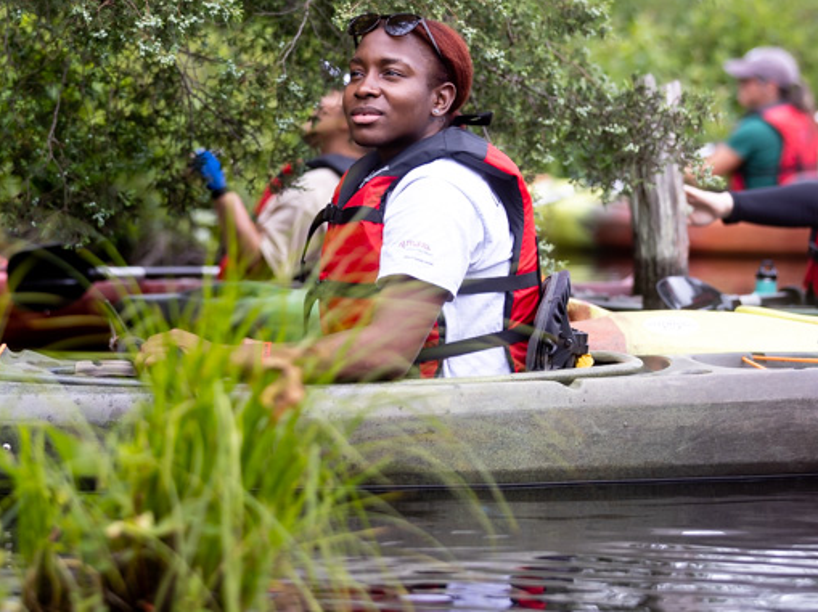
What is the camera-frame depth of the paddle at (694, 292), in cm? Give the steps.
Opposite edges: (660, 299), (729, 299)
True size parallel to the image plane ≈ 27.6 cm
Apparent size = 729 - 660 = 69 px
Focal length ≈ 2820 px
Distance from the camera = focal length · true size / apparent size = 2820 · 27.6 / 69 = 1128.0 cm
